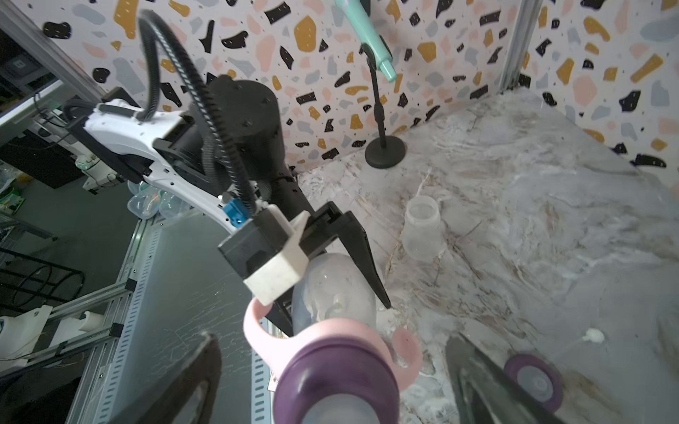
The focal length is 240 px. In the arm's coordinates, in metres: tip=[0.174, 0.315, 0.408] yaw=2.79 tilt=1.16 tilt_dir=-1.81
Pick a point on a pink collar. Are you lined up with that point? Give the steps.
Pink collar: pixel (330, 330)
Where the gripper would land, going straight down: (349, 357)
Error right in the picture ≈ -0.011 m
Error up in the picture ≈ 0.013 m
Picture right, in the arm's axes = (cos(yaw), sin(yaw)) = (cos(2.79), sin(2.79)) = (-0.939, 0.344)
Picture up, in the arm's axes = (-sin(yaw), cos(yaw)) = (-0.344, -0.939)
Move = error right × picture right + error up × picture up = -0.011 × (-0.939, 0.344) + 0.013 × (-0.344, -0.939) = (0.006, -0.016) m
Target = tip + move = (0.174, 0.315) + (0.006, -0.016) = (0.180, 0.299) m
Distance to move = √(0.006² + (-0.016)²) = 0.017 m
Lined up (within 0.02 m)? 0.017 < 0.02, so yes
